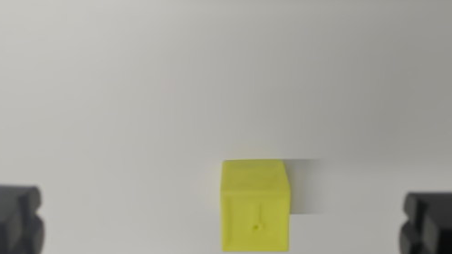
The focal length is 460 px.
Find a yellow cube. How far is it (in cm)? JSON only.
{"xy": [254, 184], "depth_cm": 36.0}
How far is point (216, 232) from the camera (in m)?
0.420
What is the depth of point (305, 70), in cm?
37.7
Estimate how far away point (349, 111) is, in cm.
38.6
